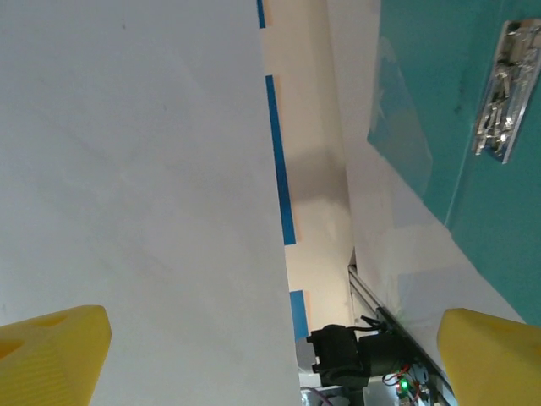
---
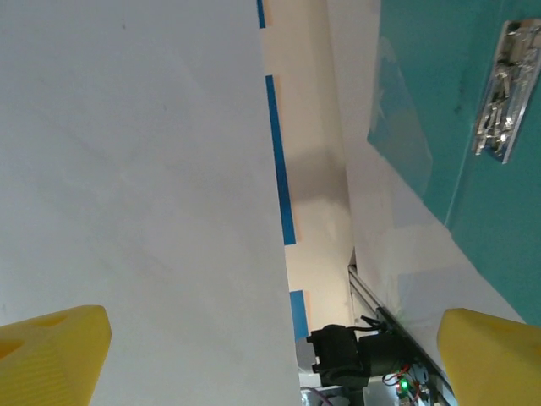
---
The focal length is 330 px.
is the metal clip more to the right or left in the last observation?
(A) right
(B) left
A
